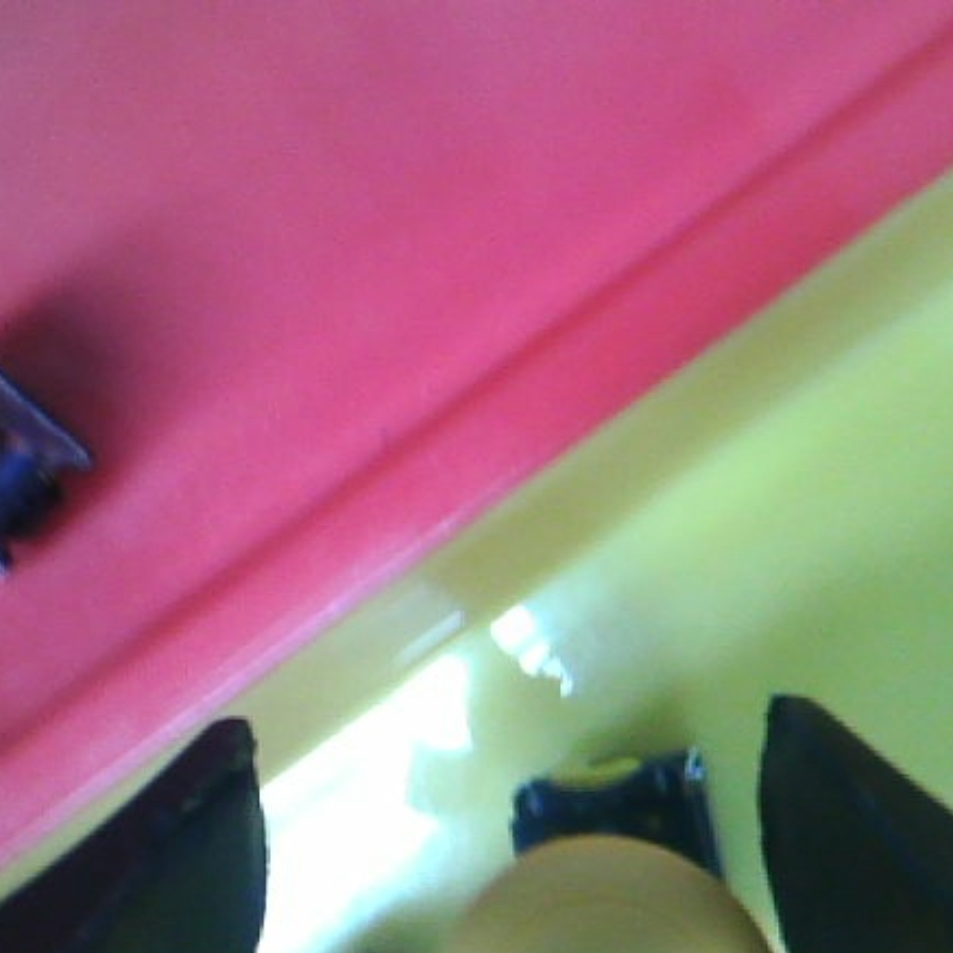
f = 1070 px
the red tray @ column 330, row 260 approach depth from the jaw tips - 4.4 inches
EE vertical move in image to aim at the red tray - Up
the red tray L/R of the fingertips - Left
